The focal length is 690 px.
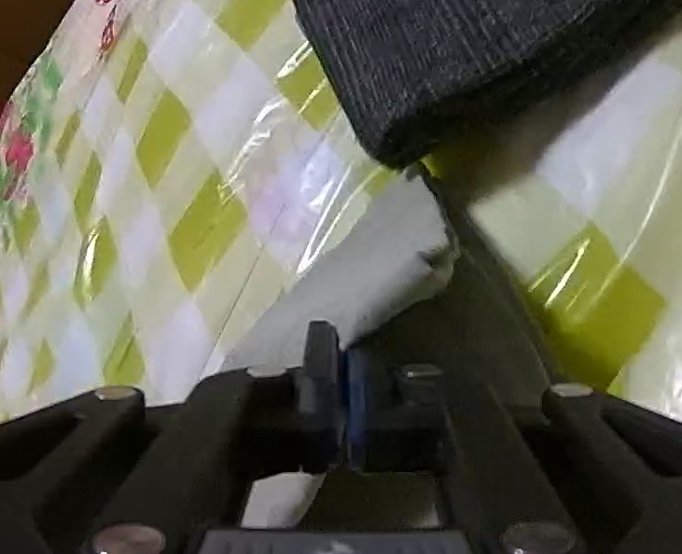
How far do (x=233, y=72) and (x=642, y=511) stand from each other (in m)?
0.39

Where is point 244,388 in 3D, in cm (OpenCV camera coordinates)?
(-1.3, 1.6, 9.7)

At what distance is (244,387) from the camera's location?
97mm

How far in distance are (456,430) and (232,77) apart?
0.36 meters

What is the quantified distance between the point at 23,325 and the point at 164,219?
0.27 meters

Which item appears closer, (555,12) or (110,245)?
(555,12)

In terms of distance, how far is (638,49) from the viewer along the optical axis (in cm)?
20.3

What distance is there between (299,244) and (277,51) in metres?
0.13

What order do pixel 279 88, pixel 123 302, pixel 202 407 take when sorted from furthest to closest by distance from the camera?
pixel 123 302, pixel 279 88, pixel 202 407

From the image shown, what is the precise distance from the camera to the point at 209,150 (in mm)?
396

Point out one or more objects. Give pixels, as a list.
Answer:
- pale cloth (371, 264)

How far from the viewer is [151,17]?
518 mm

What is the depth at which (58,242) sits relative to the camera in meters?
0.59

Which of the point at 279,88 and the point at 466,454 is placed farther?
the point at 279,88

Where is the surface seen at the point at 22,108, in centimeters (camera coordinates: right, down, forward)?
(-51.6, -25.9, 102.0)

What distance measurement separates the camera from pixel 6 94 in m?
2.21

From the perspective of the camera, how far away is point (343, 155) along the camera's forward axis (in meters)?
0.31

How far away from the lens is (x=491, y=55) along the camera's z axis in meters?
0.21
